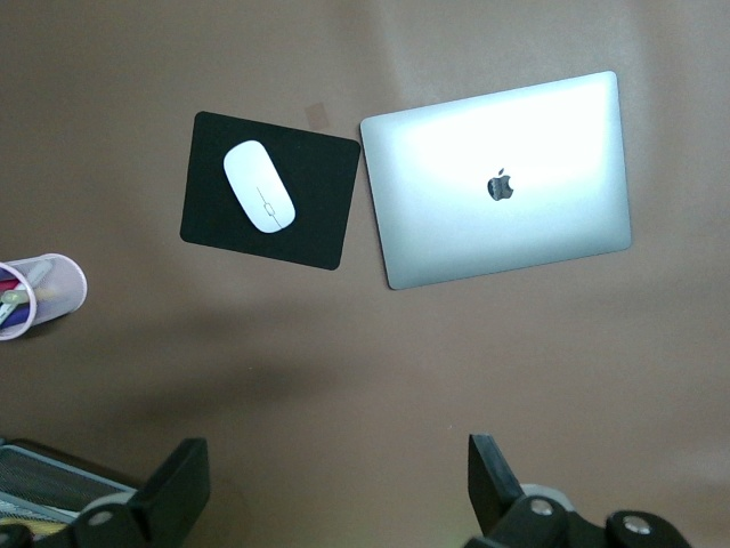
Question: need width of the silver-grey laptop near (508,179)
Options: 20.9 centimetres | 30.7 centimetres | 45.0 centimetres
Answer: 20.9 centimetres

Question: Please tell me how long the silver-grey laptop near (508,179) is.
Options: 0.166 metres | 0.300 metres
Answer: 0.300 metres

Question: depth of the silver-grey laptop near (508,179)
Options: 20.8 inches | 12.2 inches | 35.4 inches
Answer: 20.8 inches

